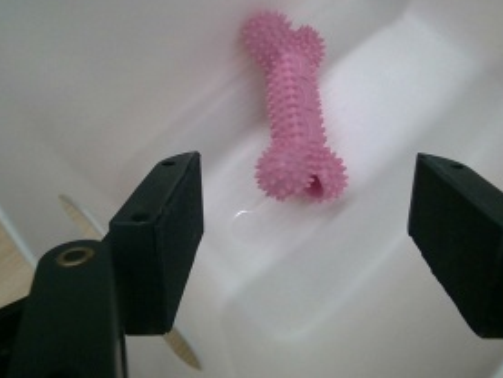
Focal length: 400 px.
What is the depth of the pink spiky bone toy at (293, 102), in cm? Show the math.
True size ≈ 11.4 cm
Endpoints: (283, 14), (304, 198)
Apparent size = √((304 − 283)² + (198 − 14)²) = 185 px
Distance from the camera = focal length × true size ÷ apparent size = 400 × 11.4 ÷ 185 = 24.6 cm
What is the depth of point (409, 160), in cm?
25.5
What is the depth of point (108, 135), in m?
0.212
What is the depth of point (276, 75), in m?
0.235
